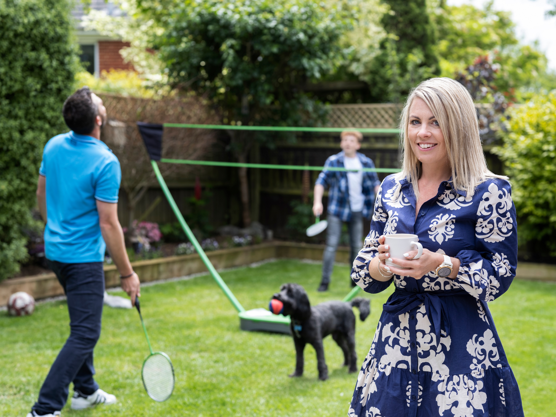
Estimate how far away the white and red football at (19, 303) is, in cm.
511.7
